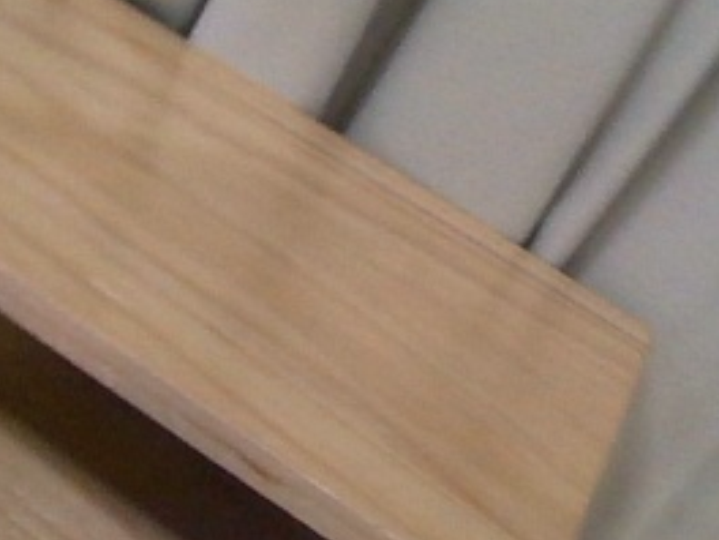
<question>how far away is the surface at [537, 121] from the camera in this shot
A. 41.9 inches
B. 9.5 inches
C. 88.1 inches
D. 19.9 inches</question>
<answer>D</answer>
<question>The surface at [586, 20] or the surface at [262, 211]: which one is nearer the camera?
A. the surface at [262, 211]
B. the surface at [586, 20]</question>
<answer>A</answer>
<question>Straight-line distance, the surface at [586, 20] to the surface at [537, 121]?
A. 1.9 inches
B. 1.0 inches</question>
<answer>A</answer>
